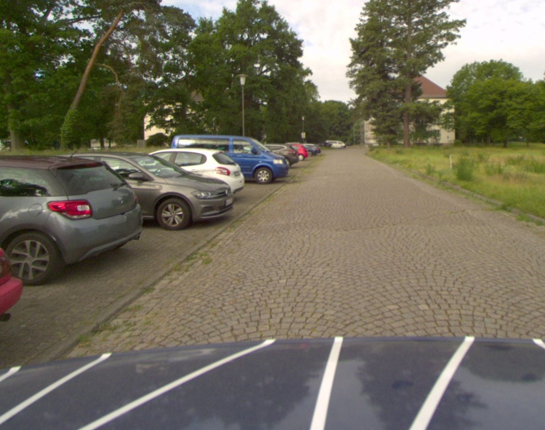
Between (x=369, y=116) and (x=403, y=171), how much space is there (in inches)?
1470

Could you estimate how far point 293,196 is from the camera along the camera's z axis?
1239cm

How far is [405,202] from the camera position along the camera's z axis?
9.87 meters

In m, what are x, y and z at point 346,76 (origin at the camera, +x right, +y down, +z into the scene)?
(11.58, -21.31, 56.90)

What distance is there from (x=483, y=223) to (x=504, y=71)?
243 ft

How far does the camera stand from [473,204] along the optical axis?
31.3ft

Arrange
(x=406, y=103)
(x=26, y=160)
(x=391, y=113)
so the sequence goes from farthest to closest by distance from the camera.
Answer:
(x=391, y=113), (x=406, y=103), (x=26, y=160)

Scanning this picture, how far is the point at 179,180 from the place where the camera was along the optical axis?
8.45 m

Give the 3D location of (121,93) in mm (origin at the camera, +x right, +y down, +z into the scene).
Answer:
(-15414, -12828, 42254)

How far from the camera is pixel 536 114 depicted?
137 feet

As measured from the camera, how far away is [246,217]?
31.5ft

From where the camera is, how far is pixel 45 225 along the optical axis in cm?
493

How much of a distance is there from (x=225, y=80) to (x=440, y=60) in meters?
34.9

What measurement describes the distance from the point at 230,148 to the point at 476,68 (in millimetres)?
72528

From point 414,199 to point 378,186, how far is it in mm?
3052

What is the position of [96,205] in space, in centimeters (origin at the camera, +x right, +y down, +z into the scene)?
(-215, -17, 541)

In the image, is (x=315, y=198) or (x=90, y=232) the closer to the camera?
(x=90, y=232)

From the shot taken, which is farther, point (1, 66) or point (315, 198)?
point (1, 66)

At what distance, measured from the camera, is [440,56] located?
45189 mm

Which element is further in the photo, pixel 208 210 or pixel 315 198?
pixel 315 198

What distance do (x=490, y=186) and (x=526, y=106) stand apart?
163 feet

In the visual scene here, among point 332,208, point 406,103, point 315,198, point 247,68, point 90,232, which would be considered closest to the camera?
point 90,232

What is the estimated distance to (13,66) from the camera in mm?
36731
